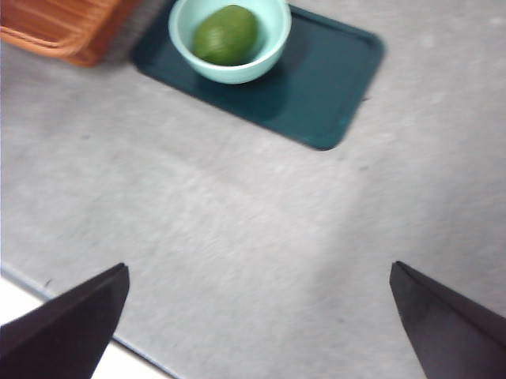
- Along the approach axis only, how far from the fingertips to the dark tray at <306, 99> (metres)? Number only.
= 0.302
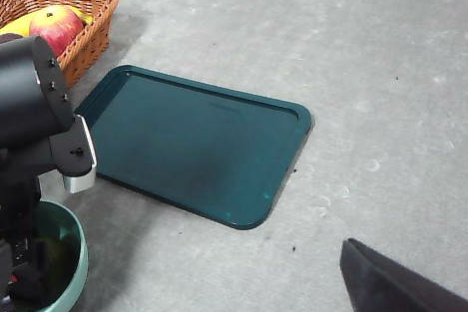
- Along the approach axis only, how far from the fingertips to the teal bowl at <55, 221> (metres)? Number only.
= 0.246
